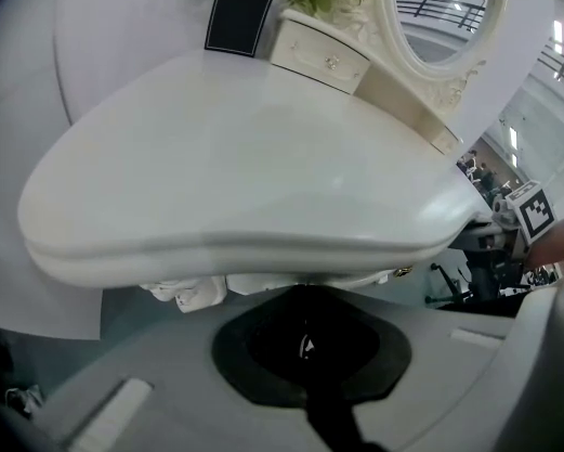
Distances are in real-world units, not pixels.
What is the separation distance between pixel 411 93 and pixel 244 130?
459mm

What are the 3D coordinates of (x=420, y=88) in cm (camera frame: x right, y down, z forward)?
(43.7, -43.6, 30.3)

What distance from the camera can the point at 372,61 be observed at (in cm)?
18.6

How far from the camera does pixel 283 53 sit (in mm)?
185

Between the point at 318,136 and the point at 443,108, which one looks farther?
the point at 443,108

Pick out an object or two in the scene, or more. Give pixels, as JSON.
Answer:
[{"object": "tabletop", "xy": [243, 182]}]

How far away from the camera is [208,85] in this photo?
0.127 m

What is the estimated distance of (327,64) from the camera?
0.647ft

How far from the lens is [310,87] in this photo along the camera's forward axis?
205 mm

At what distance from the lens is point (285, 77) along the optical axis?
0.190m

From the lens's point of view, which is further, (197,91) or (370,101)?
(370,101)

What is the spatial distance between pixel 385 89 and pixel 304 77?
8.91 inches

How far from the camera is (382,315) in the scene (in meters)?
0.065

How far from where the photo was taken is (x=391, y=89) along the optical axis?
0.262m

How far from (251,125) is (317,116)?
0.084 metres

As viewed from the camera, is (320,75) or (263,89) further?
(320,75)

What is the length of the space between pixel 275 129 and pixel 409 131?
47.5cm

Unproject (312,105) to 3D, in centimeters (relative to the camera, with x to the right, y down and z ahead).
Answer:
(3.3, -14.2, 16.1)
